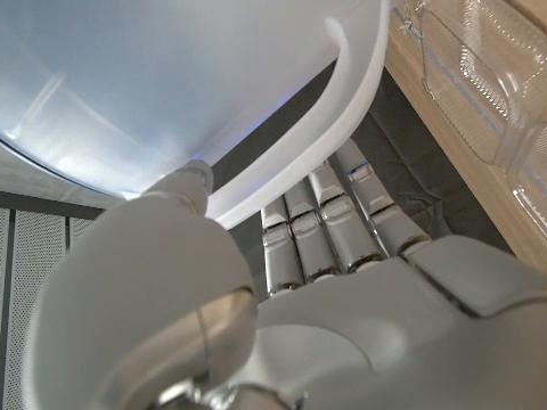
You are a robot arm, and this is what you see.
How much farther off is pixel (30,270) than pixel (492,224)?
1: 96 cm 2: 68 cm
2
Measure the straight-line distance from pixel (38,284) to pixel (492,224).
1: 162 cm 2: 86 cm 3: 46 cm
1
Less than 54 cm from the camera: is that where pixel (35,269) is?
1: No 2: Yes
1
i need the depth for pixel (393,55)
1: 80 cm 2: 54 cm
2
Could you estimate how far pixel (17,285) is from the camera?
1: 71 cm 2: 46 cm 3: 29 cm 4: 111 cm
4
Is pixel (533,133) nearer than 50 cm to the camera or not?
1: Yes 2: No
1
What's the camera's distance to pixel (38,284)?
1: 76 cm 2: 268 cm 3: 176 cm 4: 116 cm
4
